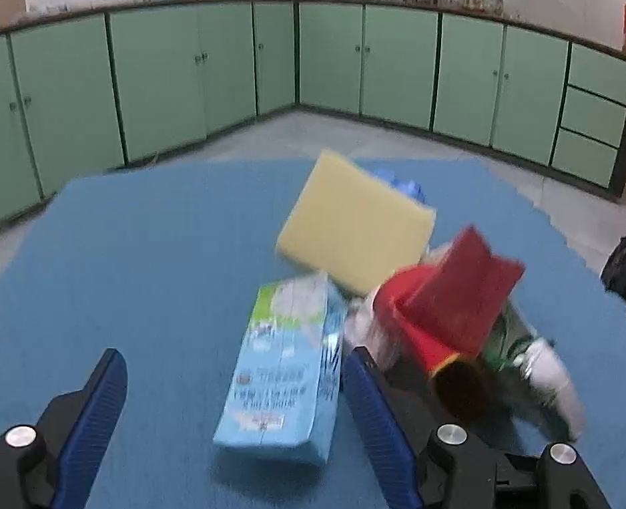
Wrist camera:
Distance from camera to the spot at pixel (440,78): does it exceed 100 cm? Yep
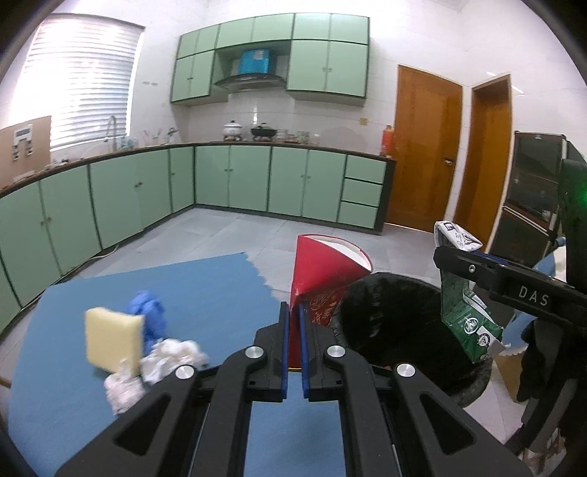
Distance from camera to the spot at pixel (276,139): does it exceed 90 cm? Yep
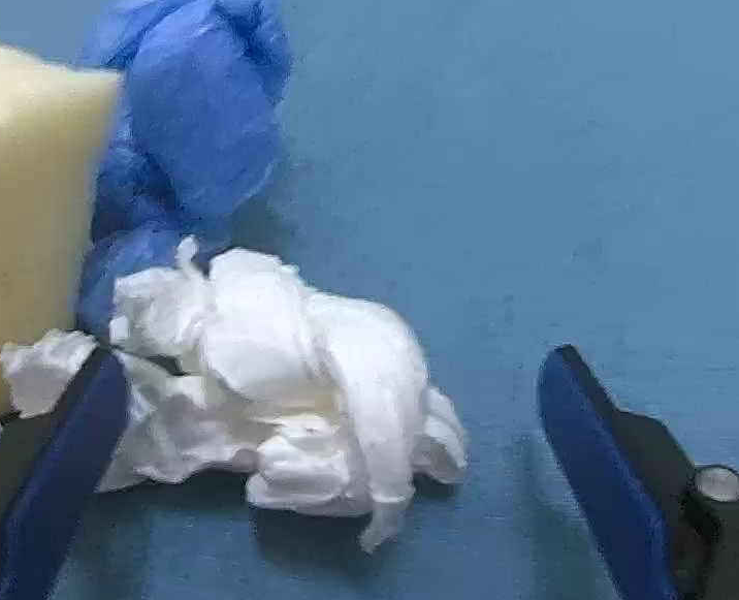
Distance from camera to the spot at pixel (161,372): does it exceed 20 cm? Nope
